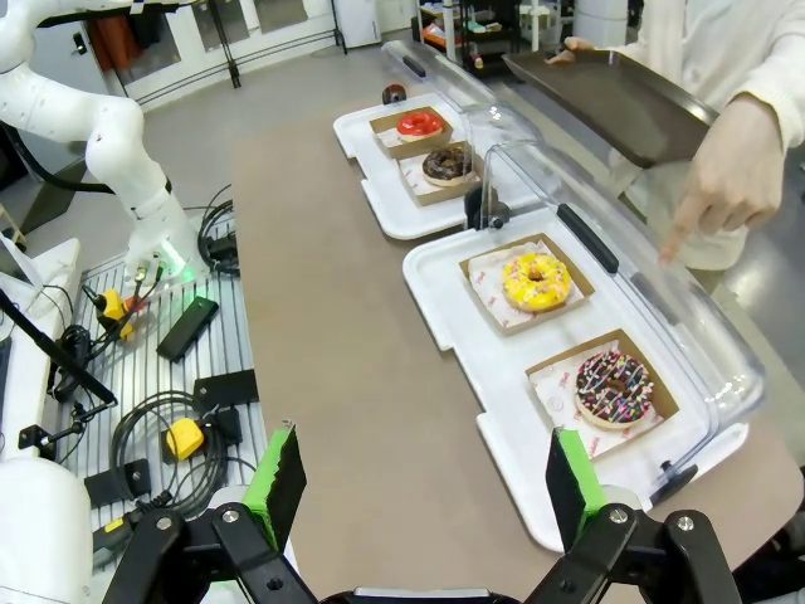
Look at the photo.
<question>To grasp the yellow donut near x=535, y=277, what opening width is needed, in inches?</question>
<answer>3.6 inches.</answer>
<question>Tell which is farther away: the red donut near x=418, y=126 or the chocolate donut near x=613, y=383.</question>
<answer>The red donut.</answer>
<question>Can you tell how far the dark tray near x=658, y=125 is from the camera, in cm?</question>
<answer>54.8 centimeters.</answer>
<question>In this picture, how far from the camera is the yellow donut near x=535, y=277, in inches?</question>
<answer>24.1 inches.</answer>
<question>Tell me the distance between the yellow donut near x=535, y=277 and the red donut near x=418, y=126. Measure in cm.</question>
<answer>44.7 centimeters.</answer>
